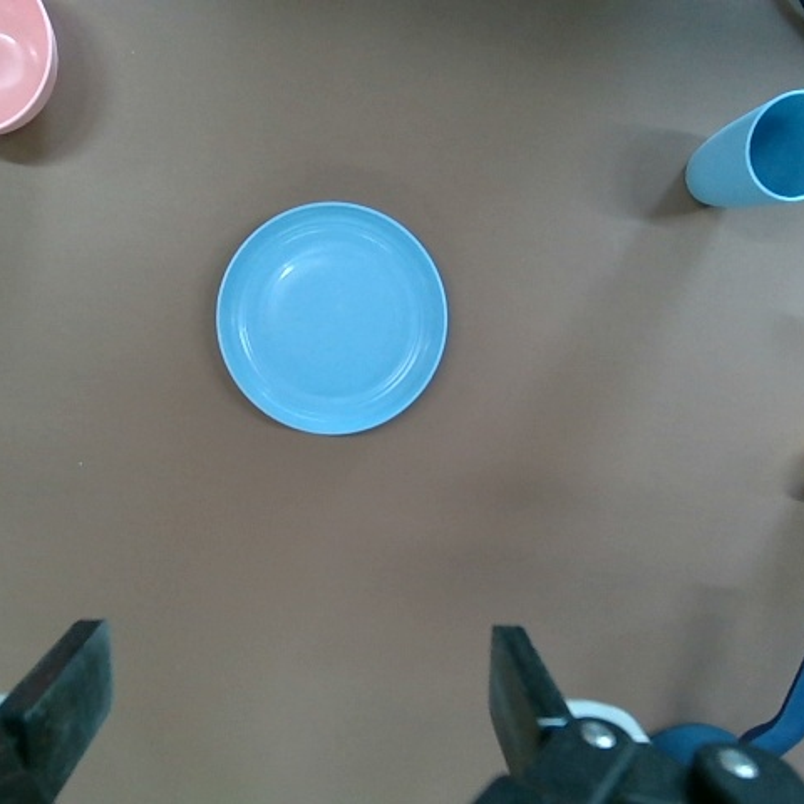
<question>Does the TCP fall short of the blue plate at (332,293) after 30 cm along its heading? Format: JSON</question>
<answer>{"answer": true}</answer>
